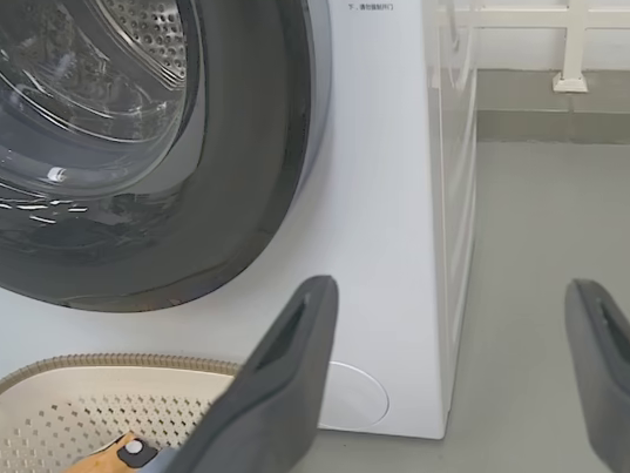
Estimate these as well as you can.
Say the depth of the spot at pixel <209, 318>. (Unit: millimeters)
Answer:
The depth is 548 millimeters.
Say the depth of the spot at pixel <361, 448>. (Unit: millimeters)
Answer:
The depth is 602 millimeters.
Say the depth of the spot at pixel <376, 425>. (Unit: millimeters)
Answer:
The depth is 576 millimeters.
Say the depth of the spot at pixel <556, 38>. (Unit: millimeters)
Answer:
The depth is 1105 millimeters.
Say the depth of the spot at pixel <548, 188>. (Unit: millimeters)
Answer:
The depth is 945 millimeters.
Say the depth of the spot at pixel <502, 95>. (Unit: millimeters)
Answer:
The depth is 1117 millimeters.
